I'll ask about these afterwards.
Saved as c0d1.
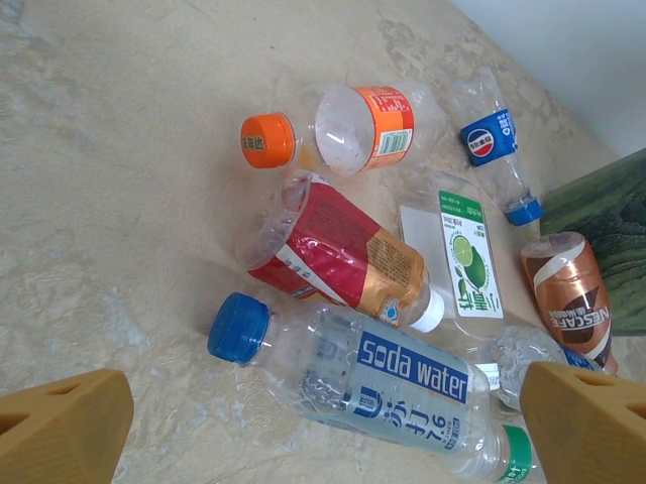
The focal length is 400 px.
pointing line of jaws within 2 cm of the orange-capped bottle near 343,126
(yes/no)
no
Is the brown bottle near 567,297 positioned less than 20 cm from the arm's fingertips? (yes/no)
no
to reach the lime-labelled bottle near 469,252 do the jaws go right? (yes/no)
yes
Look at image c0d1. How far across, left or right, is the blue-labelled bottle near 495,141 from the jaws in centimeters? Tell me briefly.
16.3 cm right, approximately.
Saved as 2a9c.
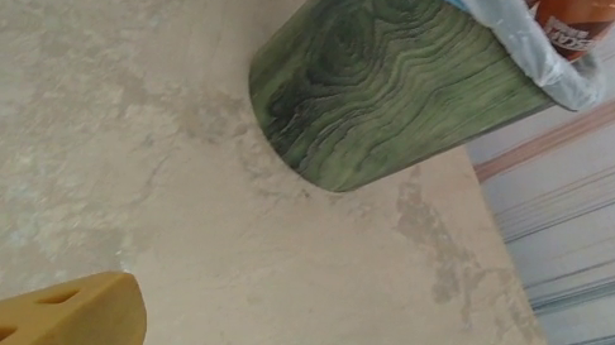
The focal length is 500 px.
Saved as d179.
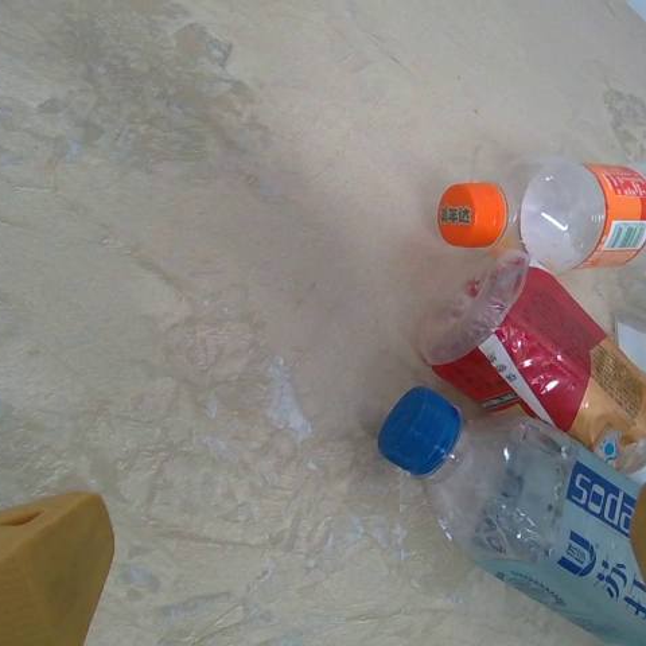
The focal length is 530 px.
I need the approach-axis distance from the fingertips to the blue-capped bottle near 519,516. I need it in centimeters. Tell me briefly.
Approx. 6.9 cm.
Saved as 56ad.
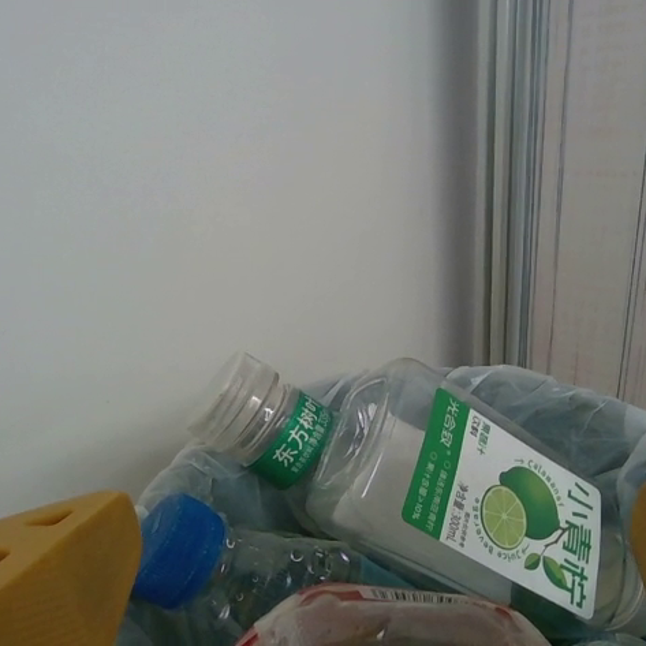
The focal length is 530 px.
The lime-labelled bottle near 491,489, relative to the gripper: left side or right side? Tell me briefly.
Right, I think.
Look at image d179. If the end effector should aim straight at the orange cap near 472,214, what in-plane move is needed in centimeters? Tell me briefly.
Move 4.8 cm right and 1.1 cm up to align with the orange cap near 472,214.
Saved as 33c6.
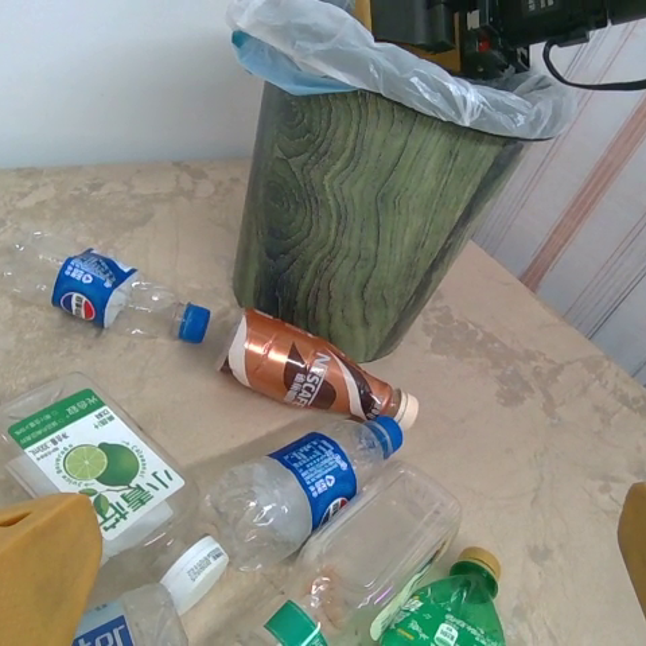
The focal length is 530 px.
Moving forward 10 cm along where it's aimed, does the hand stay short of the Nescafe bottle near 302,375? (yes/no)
yes
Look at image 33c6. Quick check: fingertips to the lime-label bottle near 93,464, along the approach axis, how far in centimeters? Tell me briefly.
Around 16.1 cm forward.
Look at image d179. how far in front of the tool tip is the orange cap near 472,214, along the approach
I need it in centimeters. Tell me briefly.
16.4 cm.
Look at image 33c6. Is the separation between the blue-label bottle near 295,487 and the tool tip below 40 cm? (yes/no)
yes
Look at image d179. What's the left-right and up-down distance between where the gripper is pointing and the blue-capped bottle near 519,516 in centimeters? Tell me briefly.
Correction is 5.5 cm right and 7.4 cm down.
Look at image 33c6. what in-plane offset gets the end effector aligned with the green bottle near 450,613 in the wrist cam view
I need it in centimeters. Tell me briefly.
It needs 5.8 cm right and 22.0 cm down.
